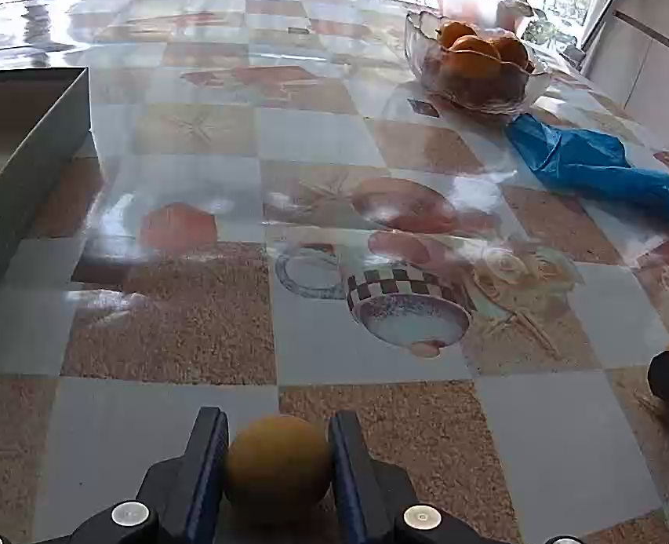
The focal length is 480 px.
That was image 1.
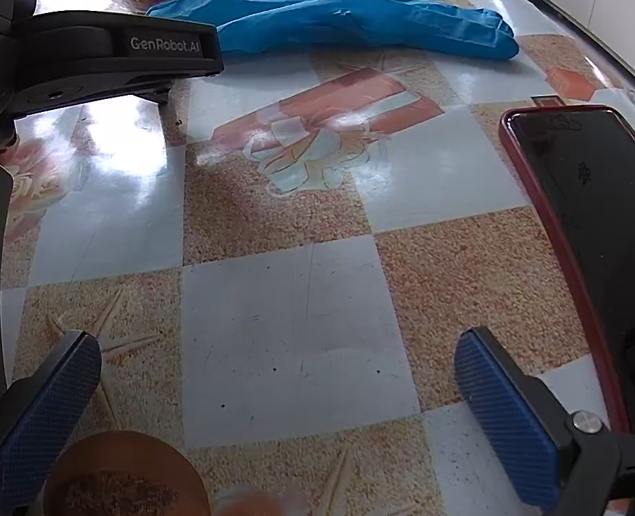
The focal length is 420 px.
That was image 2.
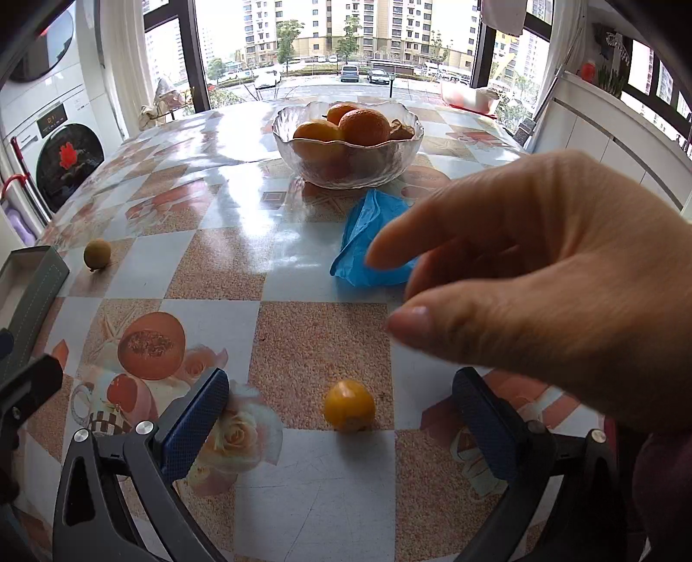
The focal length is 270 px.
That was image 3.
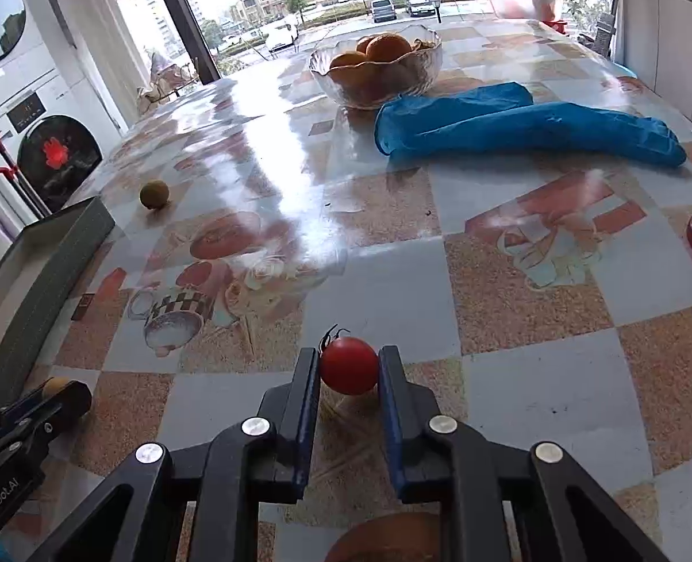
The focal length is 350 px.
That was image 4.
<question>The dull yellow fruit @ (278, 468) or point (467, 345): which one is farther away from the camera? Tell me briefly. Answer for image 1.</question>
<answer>Point (467, 345) is further.</answer>
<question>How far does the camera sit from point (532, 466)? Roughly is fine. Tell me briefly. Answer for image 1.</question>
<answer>Point (532, 466) sits about 0.14 meters away.</answer>
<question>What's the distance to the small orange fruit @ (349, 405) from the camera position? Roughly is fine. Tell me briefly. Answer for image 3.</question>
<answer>It's roughly 0.09 meters from the lens.</answer>
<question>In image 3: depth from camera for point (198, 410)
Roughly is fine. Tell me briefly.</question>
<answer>Looks like 0.08 meters.</answer>
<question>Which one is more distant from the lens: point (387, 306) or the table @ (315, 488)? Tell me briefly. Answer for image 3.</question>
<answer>I think point (387, 306).</answer>
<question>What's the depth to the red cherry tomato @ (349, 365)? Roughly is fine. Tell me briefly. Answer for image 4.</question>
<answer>It's roughly 0.11 meters from the lens.</answer>
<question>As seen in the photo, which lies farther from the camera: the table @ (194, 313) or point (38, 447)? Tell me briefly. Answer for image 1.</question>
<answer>The table @ (194, 313) sits farther back.</answer>
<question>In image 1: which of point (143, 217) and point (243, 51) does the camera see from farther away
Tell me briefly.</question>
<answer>That's point (243, 51).</answer>
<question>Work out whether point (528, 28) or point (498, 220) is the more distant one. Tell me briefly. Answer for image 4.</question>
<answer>Point (528, 28), I'd say.</answer>
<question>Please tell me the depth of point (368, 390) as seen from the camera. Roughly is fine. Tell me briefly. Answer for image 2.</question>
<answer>About 0.12 meters.</answer>
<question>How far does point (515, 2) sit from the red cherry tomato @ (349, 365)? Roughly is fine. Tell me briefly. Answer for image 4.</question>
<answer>Around 1.65 meters.</answer>
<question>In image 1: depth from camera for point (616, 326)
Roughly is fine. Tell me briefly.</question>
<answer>About 0.20 meters from the camera.</answer>
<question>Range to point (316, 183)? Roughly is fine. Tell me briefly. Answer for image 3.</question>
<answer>It's 0.19 meters away.</answer>
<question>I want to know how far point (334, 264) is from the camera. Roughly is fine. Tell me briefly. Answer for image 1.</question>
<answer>Estimated at 0.19 meters.</answer>
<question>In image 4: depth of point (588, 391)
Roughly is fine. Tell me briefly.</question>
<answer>About 0.10 meters.</answer>
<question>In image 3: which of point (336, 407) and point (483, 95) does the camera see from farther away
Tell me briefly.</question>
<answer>point (483, 95)</answer>
